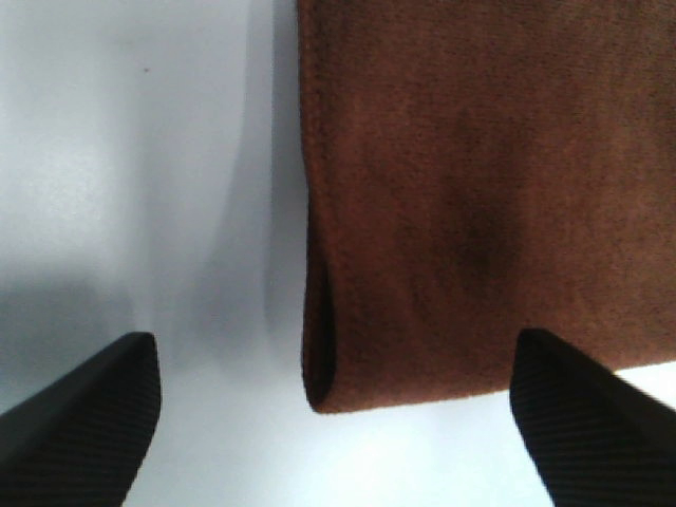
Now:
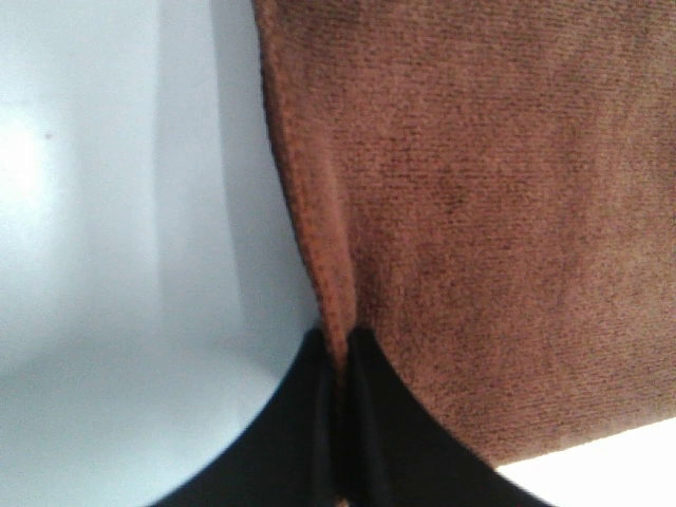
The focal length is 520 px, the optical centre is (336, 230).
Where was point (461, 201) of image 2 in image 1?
[477, 141]
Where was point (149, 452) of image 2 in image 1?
[213, 344]
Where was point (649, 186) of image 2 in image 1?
[648, 142]
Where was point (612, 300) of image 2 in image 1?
[618, 244]
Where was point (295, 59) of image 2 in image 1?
[340, 16]
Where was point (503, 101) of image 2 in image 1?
[512, 57]
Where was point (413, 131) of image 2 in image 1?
[435, 78]
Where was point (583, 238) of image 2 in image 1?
[588, 184]
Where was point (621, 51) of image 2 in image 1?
[617, 19]
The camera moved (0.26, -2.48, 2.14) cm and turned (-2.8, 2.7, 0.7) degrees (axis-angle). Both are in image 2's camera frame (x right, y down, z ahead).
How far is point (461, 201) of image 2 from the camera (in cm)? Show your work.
Same point in image 1: (477, 141)
Lens distortion: small
With the camera's turn undone = (477, 141) rotated by (2.8, -2.7, -0.7) degrees = (451, 114)
Disparity in y = 114 − 201 = -87 px
Pixels from centre = 114 − 230 = -116 px
Depth = (focal length × move down − pixels from centre × move ahead) / disparity = (520 × (-2.48) − (-116) × 2.14) / (-87) = (-1289.6 − (-248.24)) / (-87) = -1041.36 / (-87) = 12.0 cm
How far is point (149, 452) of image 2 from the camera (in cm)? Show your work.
Same point in image 1: (213, 344)
Lens distortion: small
With the camera's turn undone = (213, 344) rotated by (2.8, -2.7, -0.7) degrees = (189, 320)
Disparity in y = 320 − 452 = -132 px
Pixels from centre = 320 − 230 = 90 px
Depth = (focal length × move down − pixels from centre × move ahead) / disparity = (520 × (-2.48) − 90 × 2.14) / (-132) = (-1289.6 − 192.6) / (-132) = -1482.2 / (-132) = 11.2 cm
